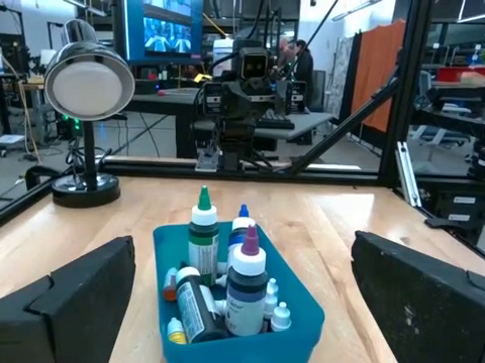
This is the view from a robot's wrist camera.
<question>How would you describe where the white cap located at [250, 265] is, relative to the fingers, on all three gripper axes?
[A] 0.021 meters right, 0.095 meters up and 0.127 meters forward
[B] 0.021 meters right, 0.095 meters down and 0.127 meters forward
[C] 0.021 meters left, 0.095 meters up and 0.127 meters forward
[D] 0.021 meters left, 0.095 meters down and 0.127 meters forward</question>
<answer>B</answer>
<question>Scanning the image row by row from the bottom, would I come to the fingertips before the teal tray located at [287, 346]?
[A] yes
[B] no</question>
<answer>B</answer>
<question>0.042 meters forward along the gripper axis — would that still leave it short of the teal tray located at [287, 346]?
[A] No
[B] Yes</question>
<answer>B</answer>
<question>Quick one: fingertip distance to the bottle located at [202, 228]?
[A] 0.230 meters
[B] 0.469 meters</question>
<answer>A</answer>
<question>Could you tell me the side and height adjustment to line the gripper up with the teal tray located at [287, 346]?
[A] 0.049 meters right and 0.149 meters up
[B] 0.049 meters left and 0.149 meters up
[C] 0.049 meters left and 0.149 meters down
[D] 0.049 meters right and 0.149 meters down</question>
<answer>D</answer>
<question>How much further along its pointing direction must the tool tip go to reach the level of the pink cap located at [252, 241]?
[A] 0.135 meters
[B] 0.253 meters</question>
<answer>A</answer>
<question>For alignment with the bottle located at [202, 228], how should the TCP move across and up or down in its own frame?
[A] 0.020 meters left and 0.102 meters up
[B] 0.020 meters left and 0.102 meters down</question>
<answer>B</answer>
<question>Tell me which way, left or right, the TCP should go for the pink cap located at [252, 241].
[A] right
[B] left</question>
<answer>A</answer>
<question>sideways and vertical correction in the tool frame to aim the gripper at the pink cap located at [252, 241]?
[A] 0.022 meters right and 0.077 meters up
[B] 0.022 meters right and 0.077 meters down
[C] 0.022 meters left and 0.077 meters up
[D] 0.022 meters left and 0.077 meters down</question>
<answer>B</answer>
